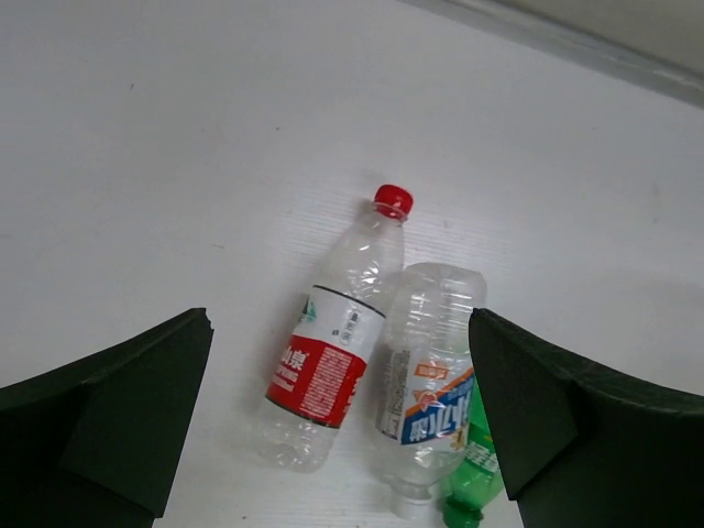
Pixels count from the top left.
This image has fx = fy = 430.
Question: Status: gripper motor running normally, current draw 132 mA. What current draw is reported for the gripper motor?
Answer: 132 mA

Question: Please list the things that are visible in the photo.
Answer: Three plastic bottles, two dark gripper fingers, a white surface

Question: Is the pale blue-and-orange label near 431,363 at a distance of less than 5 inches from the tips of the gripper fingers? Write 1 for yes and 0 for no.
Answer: 0

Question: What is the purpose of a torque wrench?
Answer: A torque wrench is used to tighten a fastener to a specified torque.

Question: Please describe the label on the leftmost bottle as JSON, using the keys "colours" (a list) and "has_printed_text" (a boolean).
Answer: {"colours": ["red", "white"], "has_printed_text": true}

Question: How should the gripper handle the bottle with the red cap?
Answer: It should grasp the bottle gently around its body, as the thin plastic may be crushed by excessive force.

